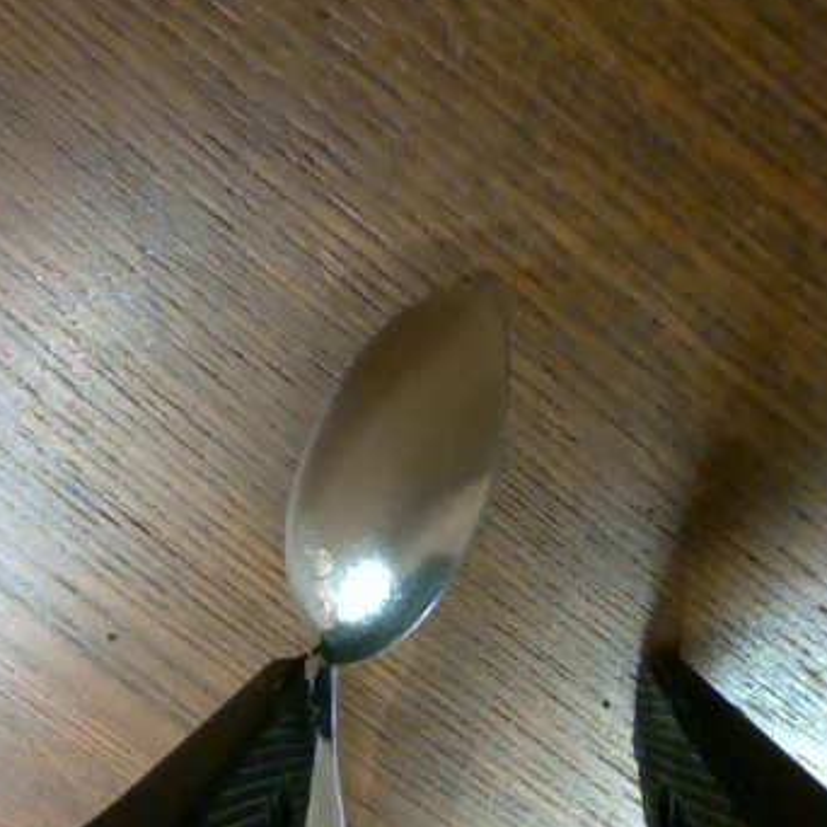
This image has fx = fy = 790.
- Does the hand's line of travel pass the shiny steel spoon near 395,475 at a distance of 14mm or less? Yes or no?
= No.
